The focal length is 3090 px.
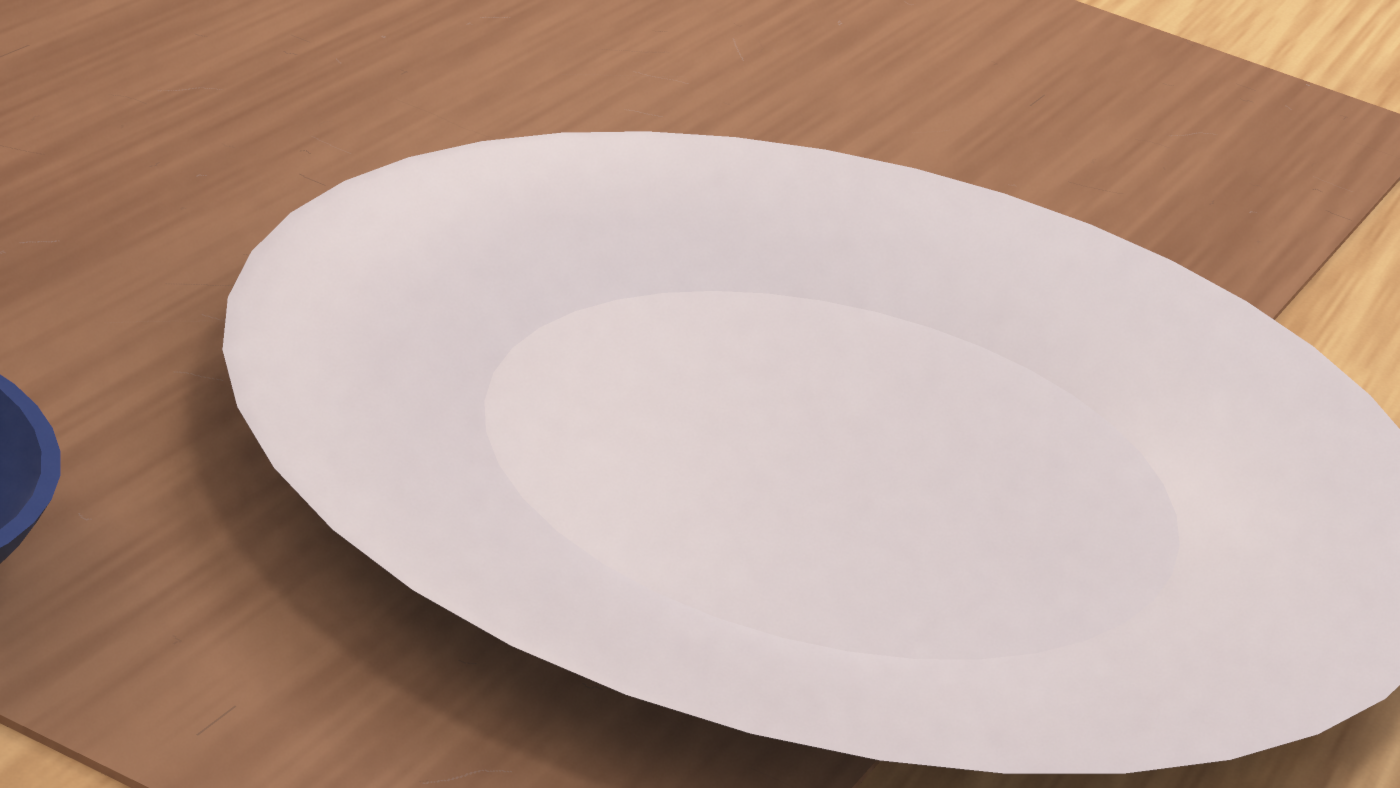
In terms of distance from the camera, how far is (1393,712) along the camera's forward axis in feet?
1.779

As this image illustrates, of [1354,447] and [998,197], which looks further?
[998,197]

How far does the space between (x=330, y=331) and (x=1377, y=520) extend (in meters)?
0.195

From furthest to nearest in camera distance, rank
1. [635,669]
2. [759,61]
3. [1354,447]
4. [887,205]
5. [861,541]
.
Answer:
[759,61] > [887,205] > [1354,447] > [861,541] > [635,669]

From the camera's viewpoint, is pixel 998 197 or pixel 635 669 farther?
pixel 998 197

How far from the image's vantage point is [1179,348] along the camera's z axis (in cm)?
62.5

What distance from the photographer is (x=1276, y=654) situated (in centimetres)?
52.4

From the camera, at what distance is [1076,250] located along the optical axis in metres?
0.651

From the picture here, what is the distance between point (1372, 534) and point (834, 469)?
0.099 meters

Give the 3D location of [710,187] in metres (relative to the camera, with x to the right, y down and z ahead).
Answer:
(0.002, -0.043, 0.648)

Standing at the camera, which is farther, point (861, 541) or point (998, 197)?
point (998, 197)

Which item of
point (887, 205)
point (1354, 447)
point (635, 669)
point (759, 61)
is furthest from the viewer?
point (759, 61)

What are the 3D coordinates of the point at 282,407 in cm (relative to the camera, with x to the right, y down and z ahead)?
(-7.1, 0.2, 52.9)

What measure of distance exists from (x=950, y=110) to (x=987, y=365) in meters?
0.141

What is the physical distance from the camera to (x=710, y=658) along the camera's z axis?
0.492 m

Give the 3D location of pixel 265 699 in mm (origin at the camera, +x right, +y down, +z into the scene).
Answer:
(-67, 47, 479)

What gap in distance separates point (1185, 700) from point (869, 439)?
0.327 feet

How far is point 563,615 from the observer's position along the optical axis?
492mm

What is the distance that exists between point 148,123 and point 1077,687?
0.834 feet

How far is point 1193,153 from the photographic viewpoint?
0.751m

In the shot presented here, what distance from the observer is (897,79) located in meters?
0.757

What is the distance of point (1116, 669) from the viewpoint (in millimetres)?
517
